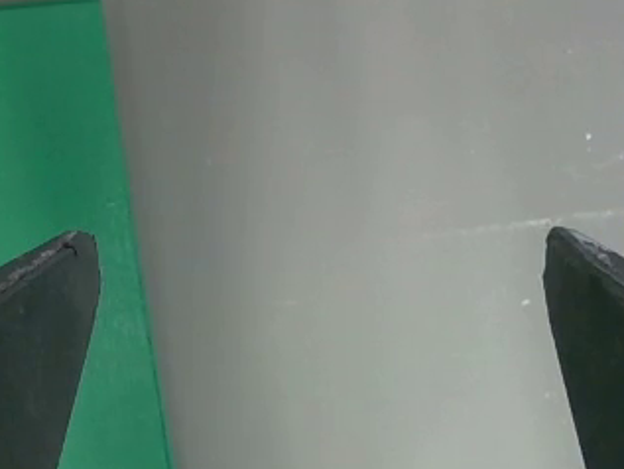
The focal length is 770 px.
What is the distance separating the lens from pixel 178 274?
389 mm

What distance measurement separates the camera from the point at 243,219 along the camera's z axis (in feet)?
1.272

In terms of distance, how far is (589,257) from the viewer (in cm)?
12.6

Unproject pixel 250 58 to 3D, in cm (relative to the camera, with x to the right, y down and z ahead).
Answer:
(-3.0, -8.8, 37.6)

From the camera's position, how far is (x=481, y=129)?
39.3cm

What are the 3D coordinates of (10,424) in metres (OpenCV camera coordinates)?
(-0.043, 0.027, 0.112)

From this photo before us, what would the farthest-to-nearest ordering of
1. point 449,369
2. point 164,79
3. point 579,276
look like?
point 449,369
point 164,79
point 579,276

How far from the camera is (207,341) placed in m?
0.395

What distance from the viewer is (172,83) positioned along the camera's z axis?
374mm

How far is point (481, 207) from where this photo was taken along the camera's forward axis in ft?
1.309

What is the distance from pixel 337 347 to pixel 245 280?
5.9 centimetres

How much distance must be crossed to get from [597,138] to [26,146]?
0.934 ft

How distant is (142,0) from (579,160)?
23.8cm

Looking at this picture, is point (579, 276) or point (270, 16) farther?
point (270, 16)

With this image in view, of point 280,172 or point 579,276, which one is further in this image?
point 280,172

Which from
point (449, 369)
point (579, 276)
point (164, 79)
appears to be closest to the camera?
point (579, 276)

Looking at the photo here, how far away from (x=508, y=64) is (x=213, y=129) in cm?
15.5

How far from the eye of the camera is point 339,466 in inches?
16.24

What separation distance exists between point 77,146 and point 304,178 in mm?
111

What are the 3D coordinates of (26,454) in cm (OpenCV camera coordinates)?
(-4.2, 3.2, 11.8)

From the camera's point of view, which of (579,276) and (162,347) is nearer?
(579,276)

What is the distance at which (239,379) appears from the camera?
15.74 inches

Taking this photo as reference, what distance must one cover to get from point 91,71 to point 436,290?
8.00 inches
